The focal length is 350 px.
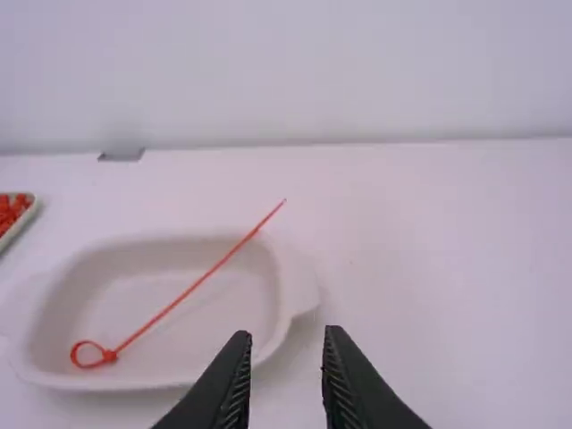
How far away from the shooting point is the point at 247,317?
293mm

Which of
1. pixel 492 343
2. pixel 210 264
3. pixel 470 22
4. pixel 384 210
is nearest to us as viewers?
pixel 492 343

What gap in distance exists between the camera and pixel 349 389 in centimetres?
6.4

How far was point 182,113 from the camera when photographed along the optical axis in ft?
1.751

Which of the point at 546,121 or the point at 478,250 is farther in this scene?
the point at 546,121

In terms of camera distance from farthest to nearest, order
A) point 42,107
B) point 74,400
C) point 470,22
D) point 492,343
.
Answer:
point 42,107 > point 470,22 > point 492,343 > point 74,400

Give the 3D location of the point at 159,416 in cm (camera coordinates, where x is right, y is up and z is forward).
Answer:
(-8.6, -13.3, 23.5)

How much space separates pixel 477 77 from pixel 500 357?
42.0 cm

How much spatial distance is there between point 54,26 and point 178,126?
7.71 inches

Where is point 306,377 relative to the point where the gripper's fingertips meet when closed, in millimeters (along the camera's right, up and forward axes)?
(13, -80, 158)

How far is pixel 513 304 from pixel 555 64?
16.18 inches

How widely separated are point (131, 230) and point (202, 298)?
13.9 centimetres

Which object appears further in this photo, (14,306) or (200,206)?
(200,206)

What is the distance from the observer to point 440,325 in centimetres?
28.6

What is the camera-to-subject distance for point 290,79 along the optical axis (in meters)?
0.508

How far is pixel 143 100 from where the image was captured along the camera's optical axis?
520 millimetres

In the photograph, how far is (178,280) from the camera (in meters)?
0.328

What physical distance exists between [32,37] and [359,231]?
498 mm

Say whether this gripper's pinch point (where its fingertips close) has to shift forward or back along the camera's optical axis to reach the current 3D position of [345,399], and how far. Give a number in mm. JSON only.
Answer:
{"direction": "back", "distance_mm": 27}

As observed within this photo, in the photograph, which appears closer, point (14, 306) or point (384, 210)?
point (14, 306)

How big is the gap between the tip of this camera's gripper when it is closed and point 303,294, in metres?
0.201

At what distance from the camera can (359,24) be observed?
46.7 cm

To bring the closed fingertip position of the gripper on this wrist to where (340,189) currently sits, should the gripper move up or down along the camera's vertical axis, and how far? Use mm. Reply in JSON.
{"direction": "up", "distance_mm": 72}

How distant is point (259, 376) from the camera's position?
0.253 metres

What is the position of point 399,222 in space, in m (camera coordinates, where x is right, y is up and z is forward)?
(0.126, -0.004, 0.392)

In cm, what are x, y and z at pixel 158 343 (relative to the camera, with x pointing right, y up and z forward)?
(-10.2, -9.9, 27.6)

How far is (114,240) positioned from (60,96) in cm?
33.0
